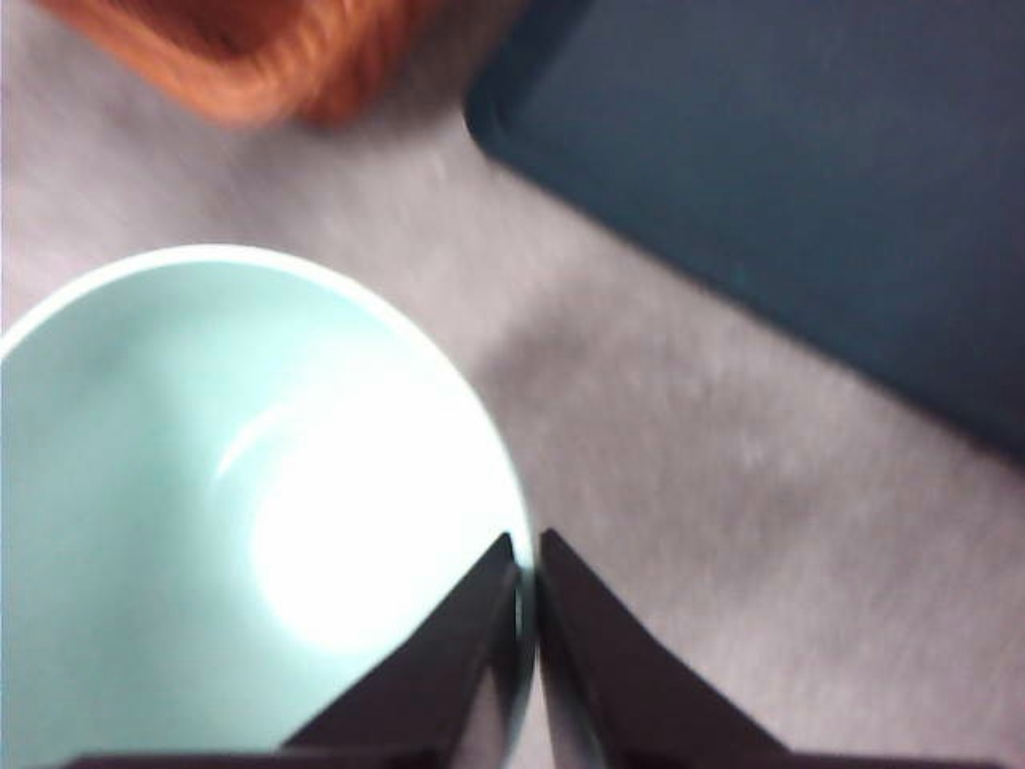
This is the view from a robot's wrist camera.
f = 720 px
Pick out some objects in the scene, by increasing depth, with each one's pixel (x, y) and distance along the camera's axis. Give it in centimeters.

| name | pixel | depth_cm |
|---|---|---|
| orange basket | [277, 64] | 23.4 |
| dark blue tray | [851, 173] | 24.2 |

